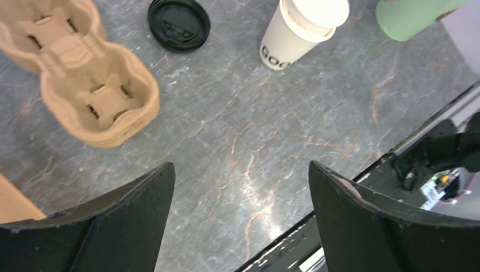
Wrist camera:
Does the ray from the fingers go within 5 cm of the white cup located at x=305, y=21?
no

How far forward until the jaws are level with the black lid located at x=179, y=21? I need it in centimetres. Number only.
30.1

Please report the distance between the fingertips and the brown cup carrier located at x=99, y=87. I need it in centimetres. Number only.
25.5

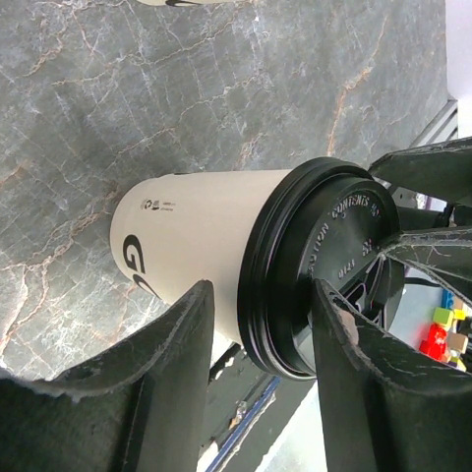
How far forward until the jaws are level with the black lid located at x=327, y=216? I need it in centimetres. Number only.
1.7

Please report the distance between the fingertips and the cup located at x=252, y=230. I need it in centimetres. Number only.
2.3

